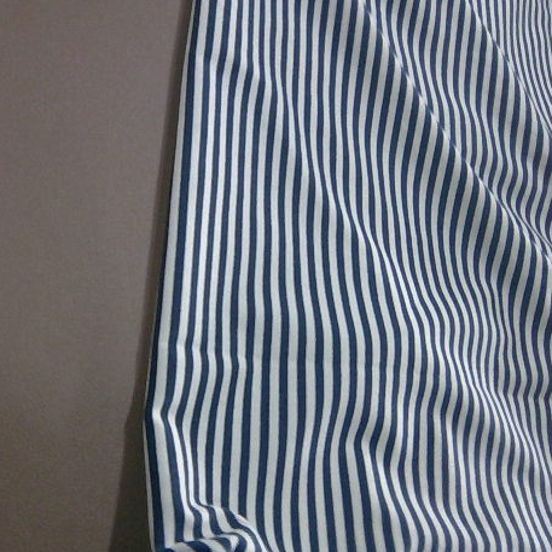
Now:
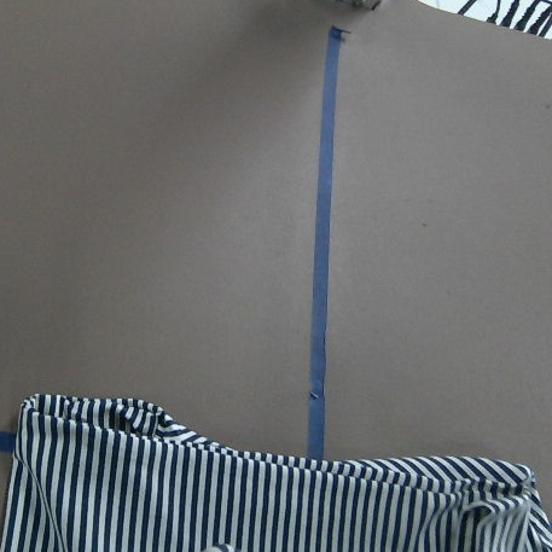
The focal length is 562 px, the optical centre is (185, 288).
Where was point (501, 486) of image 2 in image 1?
out of view
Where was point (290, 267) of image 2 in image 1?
out of view
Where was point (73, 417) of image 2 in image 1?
out of view
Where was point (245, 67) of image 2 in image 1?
out of view
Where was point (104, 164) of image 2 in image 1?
out of view
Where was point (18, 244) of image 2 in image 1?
out of view
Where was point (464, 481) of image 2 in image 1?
out of view
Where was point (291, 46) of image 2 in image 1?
out of view
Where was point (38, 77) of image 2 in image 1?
out of view
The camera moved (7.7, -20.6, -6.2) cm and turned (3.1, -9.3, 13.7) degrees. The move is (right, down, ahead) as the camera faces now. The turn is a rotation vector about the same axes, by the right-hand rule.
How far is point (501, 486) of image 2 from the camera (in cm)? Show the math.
Same point in image 1: out of view, so can't triangulate
Estimated depth ~ 31.4 cm
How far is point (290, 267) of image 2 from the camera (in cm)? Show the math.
Same point in image 1: out of view, so can't triangulate
Estimated depth ~ 36.5 cm
